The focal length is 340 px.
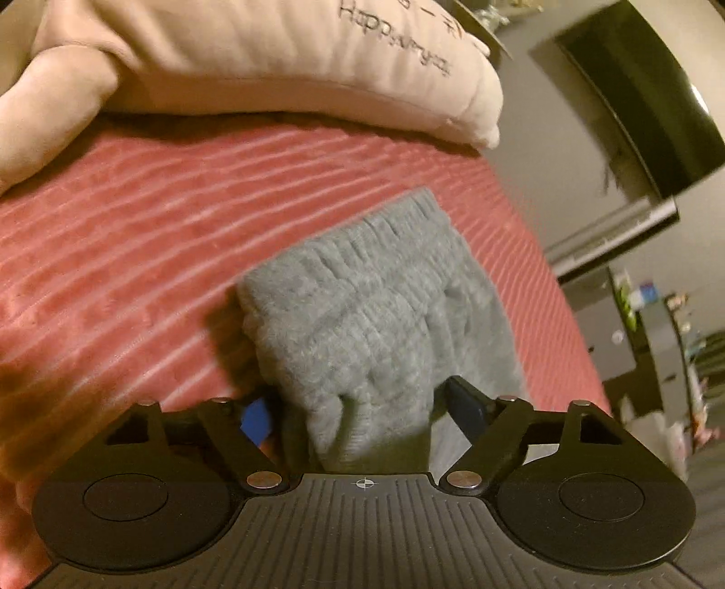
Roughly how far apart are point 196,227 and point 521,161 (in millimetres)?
1784

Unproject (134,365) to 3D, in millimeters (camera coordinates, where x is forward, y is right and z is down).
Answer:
(109, -91, 25)

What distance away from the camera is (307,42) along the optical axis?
0.136 meters

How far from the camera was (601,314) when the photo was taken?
1.185 meters

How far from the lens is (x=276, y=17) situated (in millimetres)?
113

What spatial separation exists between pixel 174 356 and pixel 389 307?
0.093 m

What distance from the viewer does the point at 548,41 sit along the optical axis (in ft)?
3.740

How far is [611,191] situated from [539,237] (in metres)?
0.491

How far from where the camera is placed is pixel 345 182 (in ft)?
0.753

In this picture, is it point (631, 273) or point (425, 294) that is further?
point (631, 273)

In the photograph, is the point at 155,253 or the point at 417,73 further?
the point at 417,73

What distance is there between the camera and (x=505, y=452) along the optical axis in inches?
2.69

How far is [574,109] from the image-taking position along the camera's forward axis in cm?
125.2

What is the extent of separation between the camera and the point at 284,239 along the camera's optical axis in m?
0.178

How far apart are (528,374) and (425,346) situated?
185 millimetres

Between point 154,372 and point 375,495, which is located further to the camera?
point 154,372

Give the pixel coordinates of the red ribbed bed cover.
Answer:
(136, 253)

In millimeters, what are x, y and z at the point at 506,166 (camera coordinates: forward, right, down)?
(1580, 741, -706)

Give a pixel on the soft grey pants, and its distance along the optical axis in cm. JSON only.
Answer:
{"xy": [376, 317], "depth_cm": 13.8}
